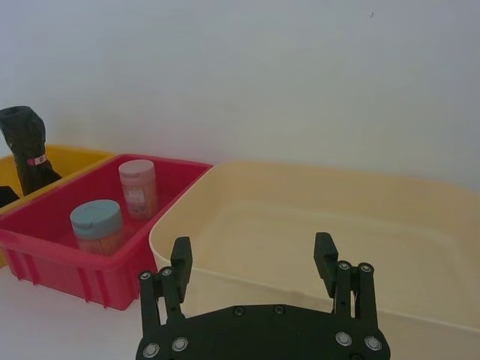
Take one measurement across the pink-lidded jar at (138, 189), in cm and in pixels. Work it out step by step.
True span ~ 4.8 cm
Opposite edges: (123, 193), (156, 186)
Span in pixels = sqrt((156 - 123)**2 + (193 - 186)**2) = 34 px
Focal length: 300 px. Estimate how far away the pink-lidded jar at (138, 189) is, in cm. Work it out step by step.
Depth = focal length * true span / span in pixels = 300 * 4.8 / 34 = 42.4 cm
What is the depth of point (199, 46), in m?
0.42
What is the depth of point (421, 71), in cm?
35.8
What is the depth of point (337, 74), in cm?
38.8
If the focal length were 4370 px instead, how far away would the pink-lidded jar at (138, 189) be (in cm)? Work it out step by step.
Depth = focal length * true span / span in pixels = 4370 * 4.8 / 34 = 616.9 cm
